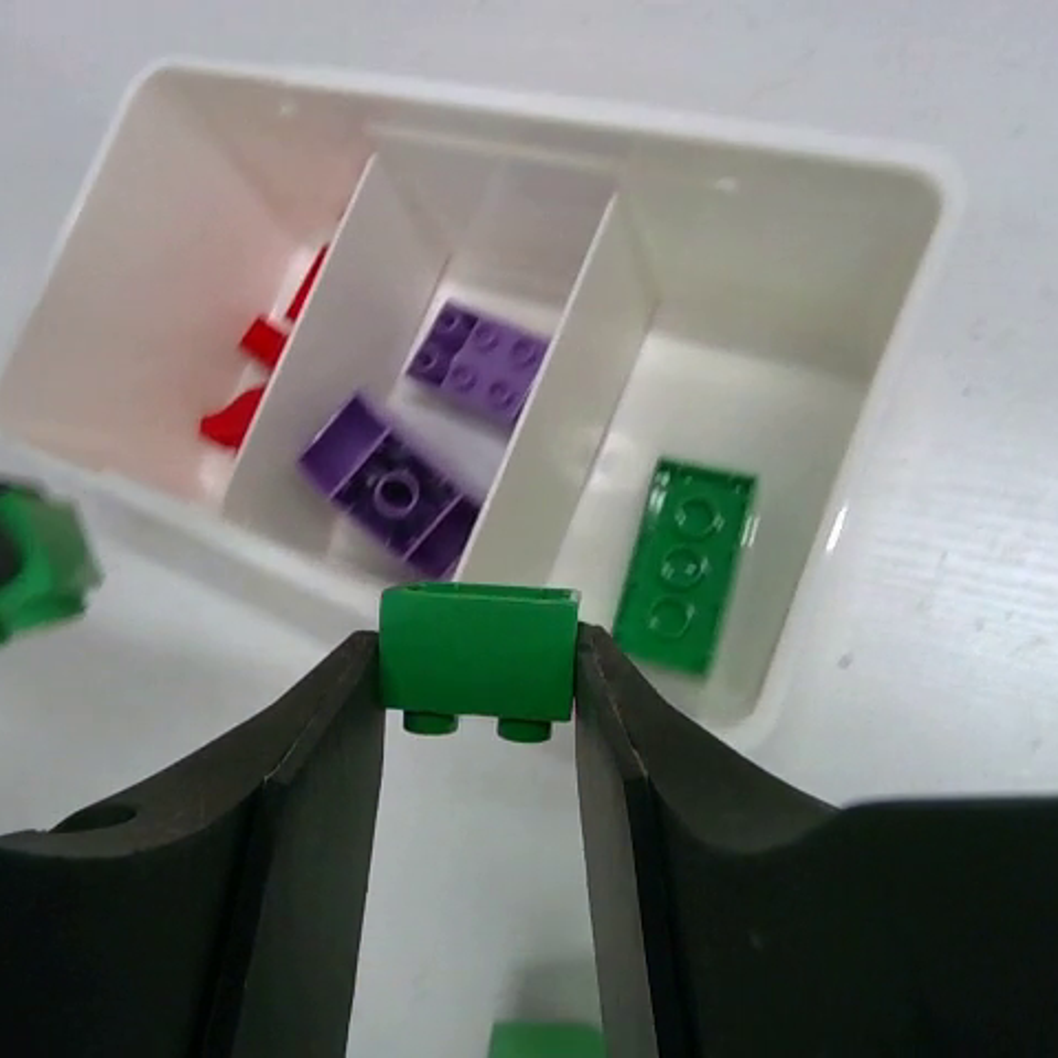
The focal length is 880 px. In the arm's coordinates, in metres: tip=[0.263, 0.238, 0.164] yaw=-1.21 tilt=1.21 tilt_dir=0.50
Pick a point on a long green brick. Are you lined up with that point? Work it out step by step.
Long green brick: at (688, 563)
Going straight down, the gripper lands at: (481, 647)
Gap right in the image ≈ 0.018 m
Gap up in the image ≈ 0.044 m
Image right, in the arm's axes = (cos(yaw), sin(yaw)) = (cos(-1.21), sin(-1.21)) = (0.353, -0.936)
Image up, in the arm's axes = (-sin(yaw), cos(yaw)) = (0.936, 0.353)
Move = gap right × image right + gap up × image up = 0.018 × (0.353, -0.936) + 0.044 × (0.936, 0.353) = (0.048, -0.001) m
Target = tip + move = (0.263, 0.238) + (0.048, -0.001) = (0.311, 0.237) m
Length of the move = √(0.048² + (-0.001)²) = 0.048 m
Lined up (within 0.02 m)? 0.048 ≥ 0.02, so no
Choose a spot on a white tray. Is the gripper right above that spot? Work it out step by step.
White tray: at (858, 265)
Going straight down, the gripper lands at: (481, 647)
Gap right in the image ≈ 0.075 m
Gap up in the image ≈ 0.108 m
Image right, in the arm's axes = (cos(yaw), sin(yaw)) = (cos(-1.21), sin(-1.21)) = (0.353, -0.936)
Image up, in the arm's axes = (-sin(yaw), cos(yaw)) = (0.936, 0.353)
Move = gap right × image right + gap up × image up = 0.075 × (0.353, -0.936) + 0.108 × (0.936, 0.353) = (0.128, -0.032) m
Target = tip + move = (0.263, 0.238) + (0.128, -0.032) = (0.391, 0.206) m
Length of the move = √(0.128² + (-0.032)²) = 0.132 m
Lined up (within 0.02 m)? 0.132 ≥ 0.02, so no
